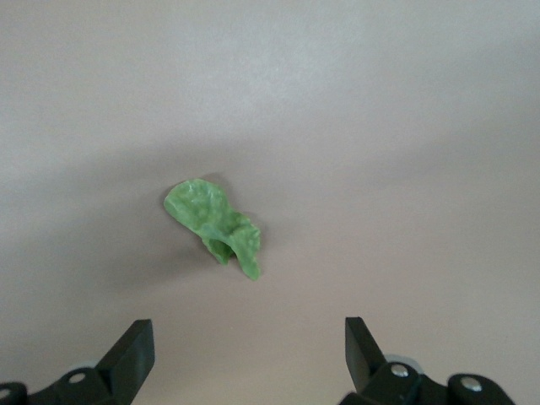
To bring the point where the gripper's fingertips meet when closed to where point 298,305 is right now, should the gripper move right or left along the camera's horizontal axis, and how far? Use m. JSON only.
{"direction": "right", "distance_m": 0.043}

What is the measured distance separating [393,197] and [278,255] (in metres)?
0.15

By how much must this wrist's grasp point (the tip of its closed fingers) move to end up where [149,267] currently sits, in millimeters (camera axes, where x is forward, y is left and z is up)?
(199, 126, -11)

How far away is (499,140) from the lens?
0.39 meters

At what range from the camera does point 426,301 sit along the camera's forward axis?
0.43 m

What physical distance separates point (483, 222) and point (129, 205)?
425 mm

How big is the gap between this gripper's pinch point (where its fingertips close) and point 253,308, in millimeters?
242

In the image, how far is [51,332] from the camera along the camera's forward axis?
36.1cm

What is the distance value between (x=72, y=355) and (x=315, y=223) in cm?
31.8

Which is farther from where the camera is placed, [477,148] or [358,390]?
[477,148]

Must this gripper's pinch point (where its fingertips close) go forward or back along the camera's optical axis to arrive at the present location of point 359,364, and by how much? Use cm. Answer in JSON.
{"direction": "back", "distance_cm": 3.9}

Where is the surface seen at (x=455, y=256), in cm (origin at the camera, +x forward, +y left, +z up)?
(42.4, -23.9, -6.8)

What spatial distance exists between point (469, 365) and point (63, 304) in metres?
0.55

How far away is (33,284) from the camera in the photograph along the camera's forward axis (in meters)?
0.34

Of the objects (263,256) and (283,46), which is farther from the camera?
(263,256)

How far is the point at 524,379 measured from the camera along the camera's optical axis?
0.49 meters

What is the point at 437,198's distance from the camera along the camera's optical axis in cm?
39.5

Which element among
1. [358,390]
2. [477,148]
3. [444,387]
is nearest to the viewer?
[444,387]

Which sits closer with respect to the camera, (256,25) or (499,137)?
(256,25)

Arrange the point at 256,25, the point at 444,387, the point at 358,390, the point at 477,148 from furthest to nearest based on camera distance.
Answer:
the point at 477,148
the point at 256,25
the point at 358,390
the point at 444,387

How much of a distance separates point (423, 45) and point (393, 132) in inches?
3.54

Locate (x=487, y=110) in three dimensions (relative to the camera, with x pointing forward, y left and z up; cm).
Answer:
(36.7, -24.4, 10.6)

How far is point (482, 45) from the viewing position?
33.8 centimetres

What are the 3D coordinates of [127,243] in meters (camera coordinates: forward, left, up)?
(0.352, 0.156, -0.043)

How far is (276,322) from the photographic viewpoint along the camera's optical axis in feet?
1.33

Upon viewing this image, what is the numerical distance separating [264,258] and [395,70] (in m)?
0.25

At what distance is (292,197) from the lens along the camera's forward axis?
0.37 meters
